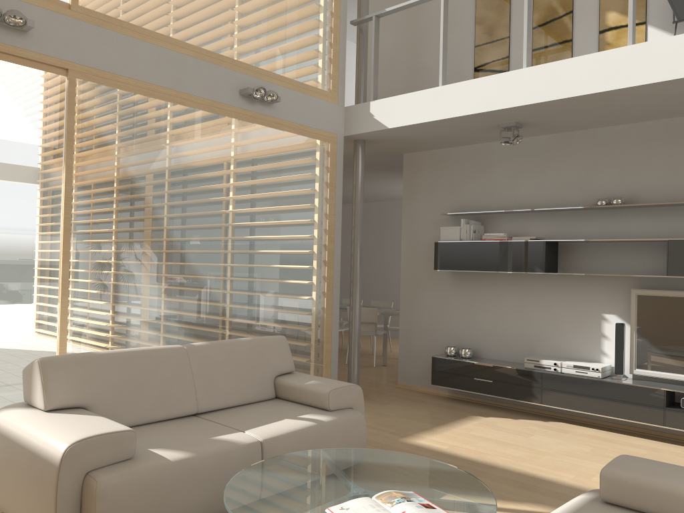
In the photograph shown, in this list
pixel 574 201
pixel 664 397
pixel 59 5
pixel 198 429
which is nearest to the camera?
pixel 198 429

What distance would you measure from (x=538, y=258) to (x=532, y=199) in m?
0.69

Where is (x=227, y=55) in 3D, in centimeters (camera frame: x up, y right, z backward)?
(168, -96, -496)

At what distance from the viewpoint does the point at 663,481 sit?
7.51 ft

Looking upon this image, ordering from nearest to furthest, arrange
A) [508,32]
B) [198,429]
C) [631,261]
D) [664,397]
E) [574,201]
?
[198,429]
[664,397]
[631,261]
[574,201]
[508,32]

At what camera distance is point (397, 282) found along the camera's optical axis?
38.1 feet

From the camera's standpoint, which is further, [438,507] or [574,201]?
[574,201]

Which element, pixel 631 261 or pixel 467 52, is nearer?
pixel 631 261

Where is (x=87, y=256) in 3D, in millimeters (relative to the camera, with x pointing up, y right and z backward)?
(-2, -1760, -4091)

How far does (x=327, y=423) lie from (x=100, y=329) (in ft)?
5.81

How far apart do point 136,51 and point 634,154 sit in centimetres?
422

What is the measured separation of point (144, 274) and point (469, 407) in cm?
342

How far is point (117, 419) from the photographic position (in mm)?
3270

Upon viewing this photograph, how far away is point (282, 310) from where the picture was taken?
214 inches

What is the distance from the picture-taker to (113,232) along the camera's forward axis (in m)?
4.23

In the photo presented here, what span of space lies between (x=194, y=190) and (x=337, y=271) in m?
1.83

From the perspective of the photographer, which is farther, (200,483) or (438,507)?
(200,483)

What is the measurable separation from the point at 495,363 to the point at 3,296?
424cm

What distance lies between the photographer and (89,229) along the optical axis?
4.10m

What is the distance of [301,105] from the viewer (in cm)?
560

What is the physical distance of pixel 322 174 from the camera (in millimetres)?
5820

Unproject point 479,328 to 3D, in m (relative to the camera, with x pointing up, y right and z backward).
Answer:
(-0.76, 1.44, -6.17)

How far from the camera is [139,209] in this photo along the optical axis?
4.38 m
